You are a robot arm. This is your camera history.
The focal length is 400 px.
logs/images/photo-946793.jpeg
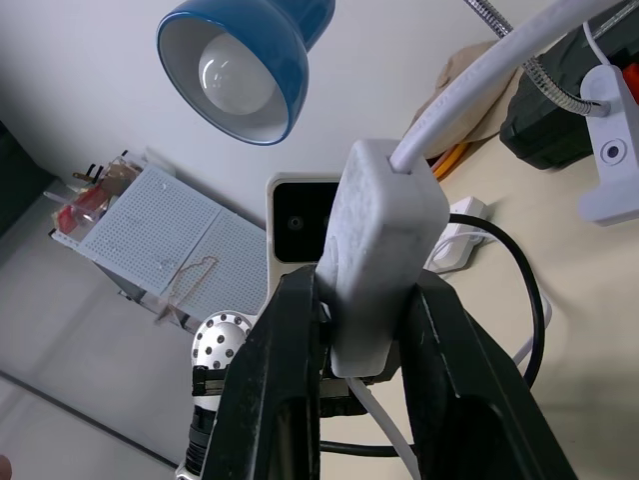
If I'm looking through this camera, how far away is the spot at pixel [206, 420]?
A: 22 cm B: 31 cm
B: 31 cm
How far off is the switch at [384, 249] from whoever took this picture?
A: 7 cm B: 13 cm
A: 7 cm
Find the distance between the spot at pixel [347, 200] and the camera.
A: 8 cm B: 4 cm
A: 8 cm
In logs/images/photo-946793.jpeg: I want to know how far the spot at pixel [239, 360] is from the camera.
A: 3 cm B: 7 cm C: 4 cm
B: 7 cm
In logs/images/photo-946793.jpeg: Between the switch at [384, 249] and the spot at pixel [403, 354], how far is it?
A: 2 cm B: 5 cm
A: 2 cm
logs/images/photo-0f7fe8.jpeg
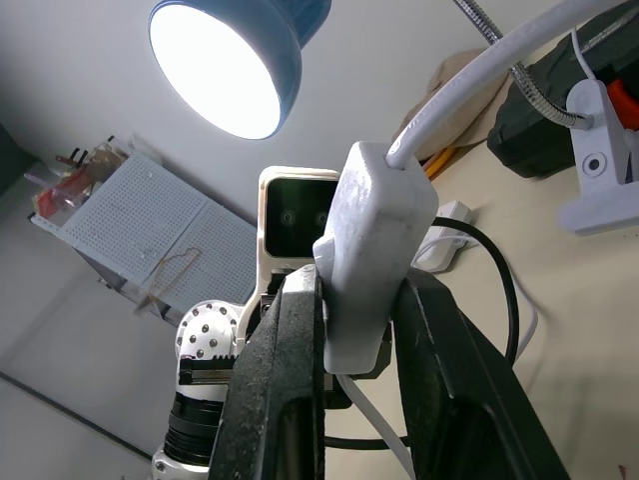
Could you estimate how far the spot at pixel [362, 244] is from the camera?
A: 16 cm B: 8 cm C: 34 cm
B: 8 cm
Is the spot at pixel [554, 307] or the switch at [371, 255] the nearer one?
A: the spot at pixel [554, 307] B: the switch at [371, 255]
B: the switch at [371, 255]
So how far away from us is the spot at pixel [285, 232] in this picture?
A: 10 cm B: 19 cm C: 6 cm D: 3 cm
B: 19 cm
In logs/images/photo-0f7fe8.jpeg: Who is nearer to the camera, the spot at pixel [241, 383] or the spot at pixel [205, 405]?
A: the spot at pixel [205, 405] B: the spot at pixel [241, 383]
B: the spot at pixel [241, 383]
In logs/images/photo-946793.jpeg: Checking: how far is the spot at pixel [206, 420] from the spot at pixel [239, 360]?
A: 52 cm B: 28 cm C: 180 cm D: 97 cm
B: 28 cm
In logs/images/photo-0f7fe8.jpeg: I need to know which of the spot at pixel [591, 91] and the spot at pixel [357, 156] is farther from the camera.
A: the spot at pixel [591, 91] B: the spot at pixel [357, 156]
A: the spot at pixel [591, 91]
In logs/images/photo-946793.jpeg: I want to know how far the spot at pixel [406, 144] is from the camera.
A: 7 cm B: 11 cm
A: 7 cm
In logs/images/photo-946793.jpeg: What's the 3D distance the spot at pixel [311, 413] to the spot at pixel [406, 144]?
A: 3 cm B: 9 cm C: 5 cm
C: 5 cm
